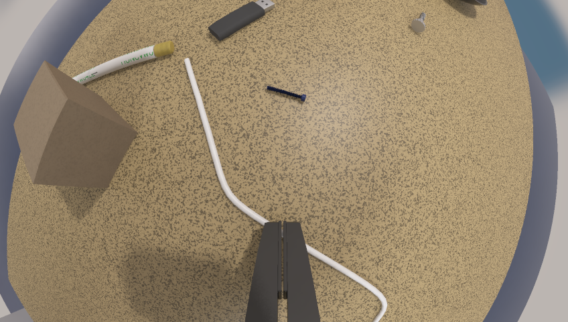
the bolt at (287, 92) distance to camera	12 cm
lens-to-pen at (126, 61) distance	12 cm
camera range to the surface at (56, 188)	11 cm
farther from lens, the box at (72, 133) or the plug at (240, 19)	The plug
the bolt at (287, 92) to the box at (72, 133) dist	13 cm
